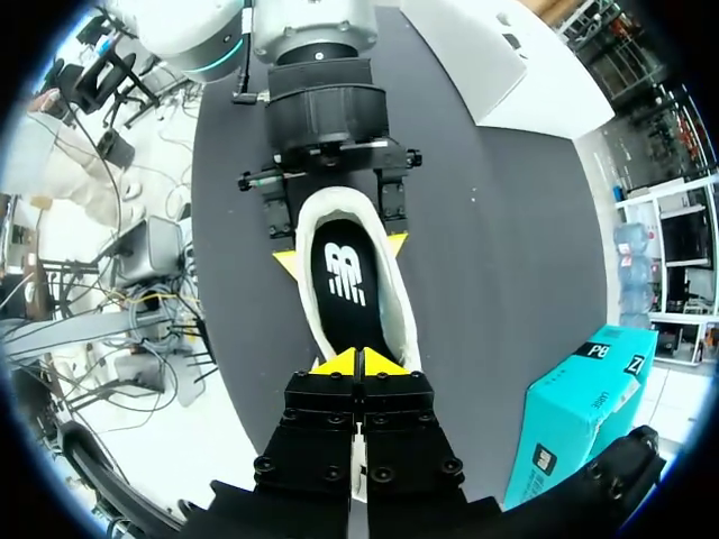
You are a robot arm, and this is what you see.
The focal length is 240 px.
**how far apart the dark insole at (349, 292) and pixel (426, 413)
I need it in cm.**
14.9 cm.

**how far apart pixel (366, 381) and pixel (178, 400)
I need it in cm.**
95.7 cm.

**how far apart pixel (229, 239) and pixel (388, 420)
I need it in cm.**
24.8 cm.

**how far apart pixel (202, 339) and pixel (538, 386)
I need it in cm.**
110.0 cm.

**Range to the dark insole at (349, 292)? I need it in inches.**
8.4 in.

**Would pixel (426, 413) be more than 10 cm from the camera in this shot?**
No.

